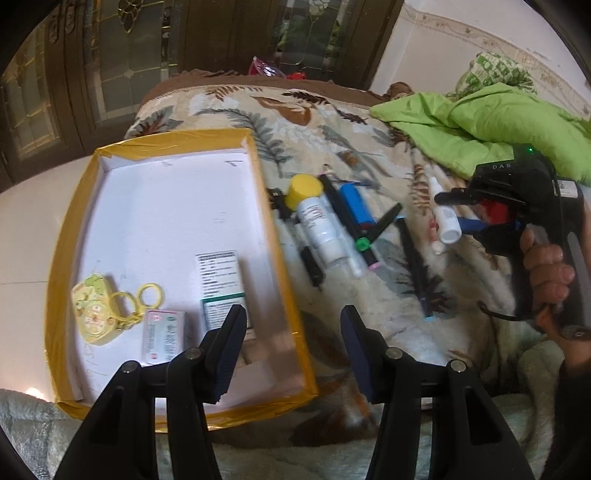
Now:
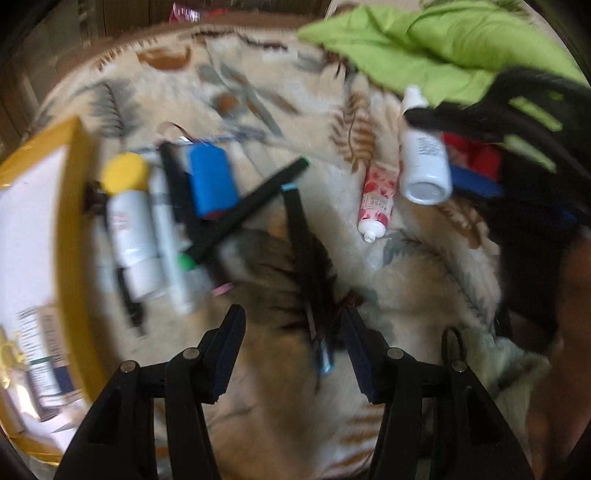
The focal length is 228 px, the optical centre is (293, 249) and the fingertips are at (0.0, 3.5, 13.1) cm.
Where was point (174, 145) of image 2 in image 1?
[328, 178]
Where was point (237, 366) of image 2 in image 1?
[385, 311]
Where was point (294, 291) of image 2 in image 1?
[407, 274]
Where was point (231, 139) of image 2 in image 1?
[360, 184]
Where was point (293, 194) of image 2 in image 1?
[402, 221]
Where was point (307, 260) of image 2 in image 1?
[413, 257]
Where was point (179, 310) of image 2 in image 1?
[355, 273]
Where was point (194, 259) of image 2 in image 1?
[369, 244]
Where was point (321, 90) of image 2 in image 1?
[398, 160]
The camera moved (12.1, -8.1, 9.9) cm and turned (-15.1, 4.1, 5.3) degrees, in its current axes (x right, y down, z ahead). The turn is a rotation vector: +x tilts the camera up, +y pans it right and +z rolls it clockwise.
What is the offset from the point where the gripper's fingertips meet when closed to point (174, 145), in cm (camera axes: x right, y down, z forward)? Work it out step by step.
Match in image 1: (328, 178)
Lens distortion: too large to triangulate
Depth by eye ≈ 16.8 cm
Right of the camera ≈ -10.6 cm
Down from the camera ≈ -9.2 cm
From the fingertips = (right, down, depth) - fingertips = (-10.6, -9.2, 16.8) - (0.0, 3.5, 13.1) = (-10.6, -12.7, 3.7) cm
Between the fingers? no
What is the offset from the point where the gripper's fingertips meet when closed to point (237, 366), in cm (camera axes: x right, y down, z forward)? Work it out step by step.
Match in image 1: (385, 311)
Lens distortion: too large to triangulate
Depth by eye ≈ 13.6 cm
Right of the camera ≈ -3.8 cm
Down from the camera ≈ 7.9 cm
From the fingertips = (right, down, depth) - fingertips = (-3.8, 7.9, 13.6) - (0.0, 3.5, 13.1) = (-3.8, 4.4, 0.5) cm
Between the fingers? no
